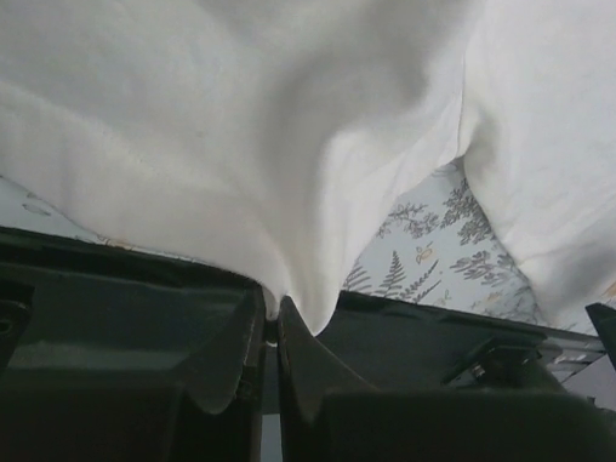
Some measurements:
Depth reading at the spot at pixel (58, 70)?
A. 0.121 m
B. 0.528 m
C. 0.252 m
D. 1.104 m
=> A.
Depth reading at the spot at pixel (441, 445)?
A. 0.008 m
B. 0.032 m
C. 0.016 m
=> B.
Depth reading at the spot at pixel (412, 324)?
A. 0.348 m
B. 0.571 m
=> A.
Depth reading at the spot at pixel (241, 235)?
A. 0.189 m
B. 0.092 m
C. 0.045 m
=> A.
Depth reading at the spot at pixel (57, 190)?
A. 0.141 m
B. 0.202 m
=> A.
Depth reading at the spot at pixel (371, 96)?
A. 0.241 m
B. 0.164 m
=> B.
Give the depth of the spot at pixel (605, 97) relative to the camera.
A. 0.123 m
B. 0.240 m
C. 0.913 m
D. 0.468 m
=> B.
